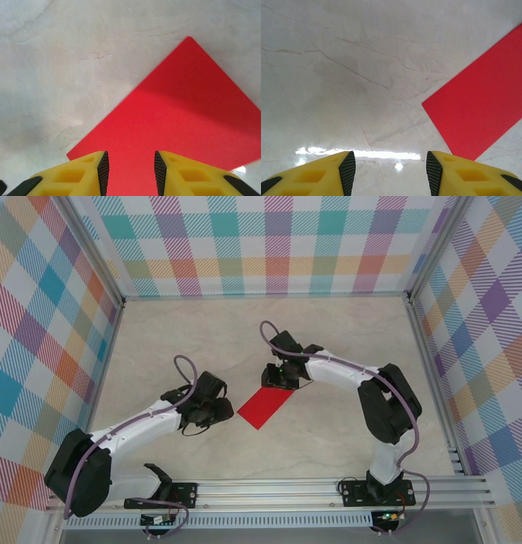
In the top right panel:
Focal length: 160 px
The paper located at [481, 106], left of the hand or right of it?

right

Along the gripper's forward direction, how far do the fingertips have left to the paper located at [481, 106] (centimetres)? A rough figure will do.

8 cm

